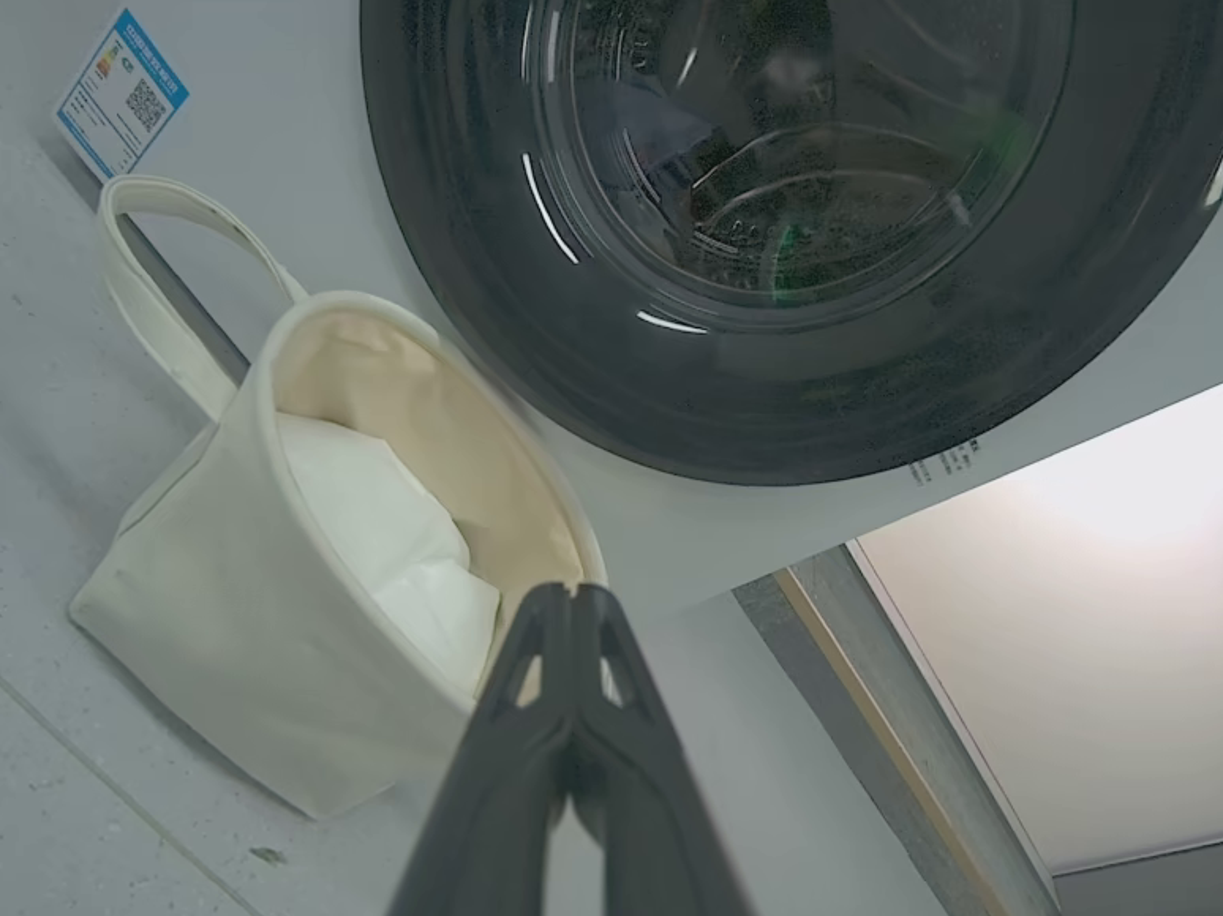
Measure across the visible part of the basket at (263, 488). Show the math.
True size ≈ 29.7 cm
Endpoints: (119, 657), (413, 315)
Size in pixels = √((413 - 119)² + (657 - 315)²) = 451 px
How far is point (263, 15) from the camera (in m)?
0.521
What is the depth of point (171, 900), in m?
0.480
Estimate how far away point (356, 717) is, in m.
0.458
